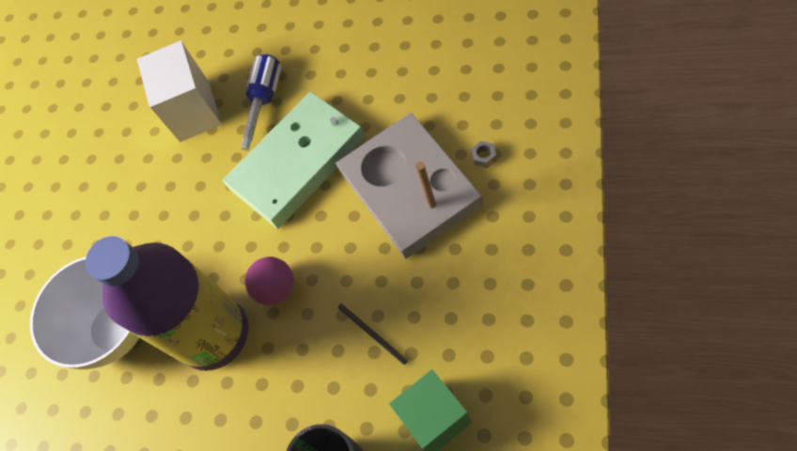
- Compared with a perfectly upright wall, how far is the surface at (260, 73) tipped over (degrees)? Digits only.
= 83
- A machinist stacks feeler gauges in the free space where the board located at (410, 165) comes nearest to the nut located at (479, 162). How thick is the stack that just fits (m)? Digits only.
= 0.017
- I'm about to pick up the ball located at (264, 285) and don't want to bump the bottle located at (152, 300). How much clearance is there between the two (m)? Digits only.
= 0.013
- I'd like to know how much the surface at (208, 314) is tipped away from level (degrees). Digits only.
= 90
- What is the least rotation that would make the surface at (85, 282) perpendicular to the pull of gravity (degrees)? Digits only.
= 62
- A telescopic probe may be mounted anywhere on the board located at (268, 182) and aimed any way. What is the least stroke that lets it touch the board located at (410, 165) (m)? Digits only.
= 0.006
